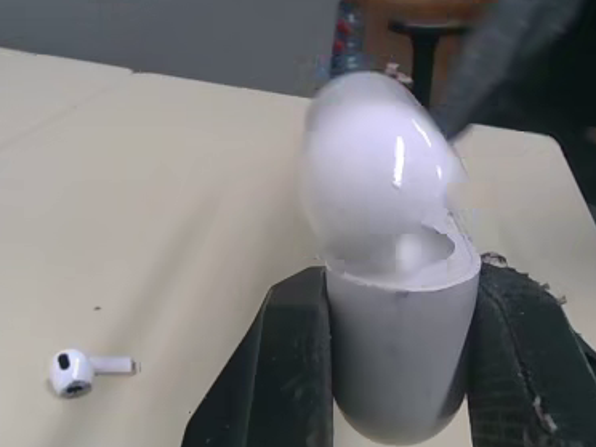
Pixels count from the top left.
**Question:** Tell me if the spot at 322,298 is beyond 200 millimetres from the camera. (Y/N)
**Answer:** N

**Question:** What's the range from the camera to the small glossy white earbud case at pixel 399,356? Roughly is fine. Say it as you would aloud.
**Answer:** seventy-five millimetres

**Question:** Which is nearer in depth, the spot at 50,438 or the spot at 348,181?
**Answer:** the spot at 348,181

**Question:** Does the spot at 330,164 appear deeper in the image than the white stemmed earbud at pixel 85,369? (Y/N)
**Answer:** N

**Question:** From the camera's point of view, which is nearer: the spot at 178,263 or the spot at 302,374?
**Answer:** the spot at 302,374

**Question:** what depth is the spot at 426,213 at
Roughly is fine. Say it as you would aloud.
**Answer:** seventy-four millimetres

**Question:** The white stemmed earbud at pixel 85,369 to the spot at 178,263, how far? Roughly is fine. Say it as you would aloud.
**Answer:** ninety-two millimetres

